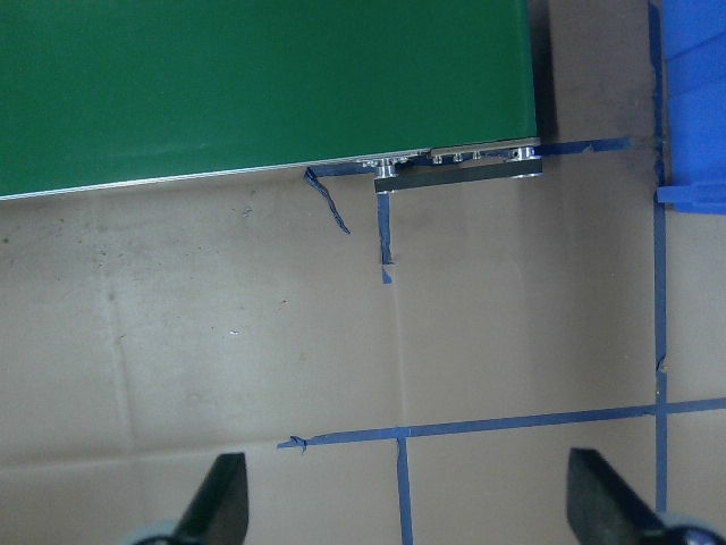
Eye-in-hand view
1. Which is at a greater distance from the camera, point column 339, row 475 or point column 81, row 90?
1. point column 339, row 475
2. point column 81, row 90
1. point column 339, row 475
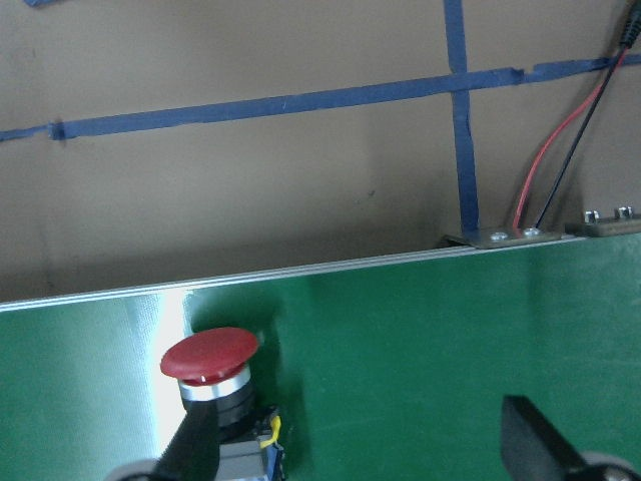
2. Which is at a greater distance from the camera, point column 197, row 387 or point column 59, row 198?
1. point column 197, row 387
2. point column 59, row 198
2. point column 59, row 198
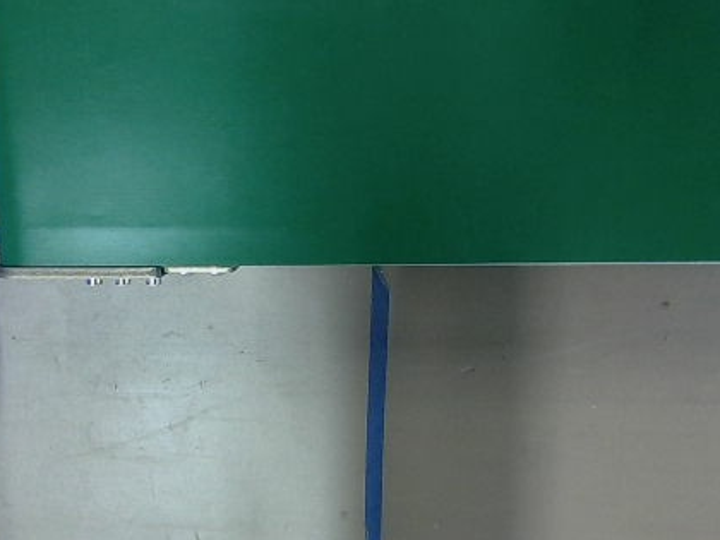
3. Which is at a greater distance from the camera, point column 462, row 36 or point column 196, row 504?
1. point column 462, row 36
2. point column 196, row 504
2. point column 196, row 504
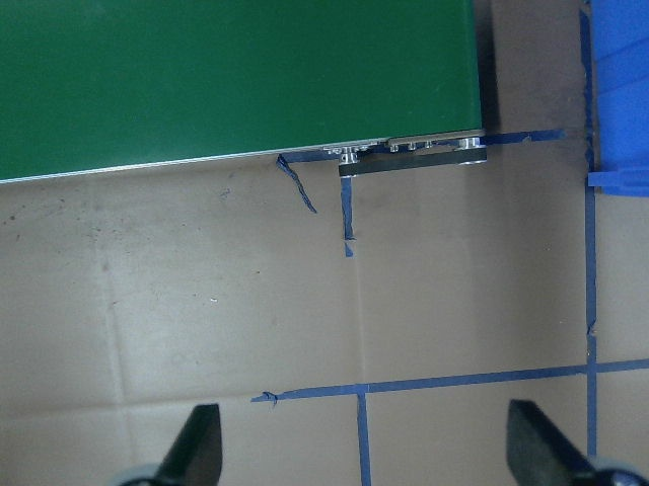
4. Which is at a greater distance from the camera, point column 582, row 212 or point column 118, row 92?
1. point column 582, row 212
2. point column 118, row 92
1. point column 582, row 212
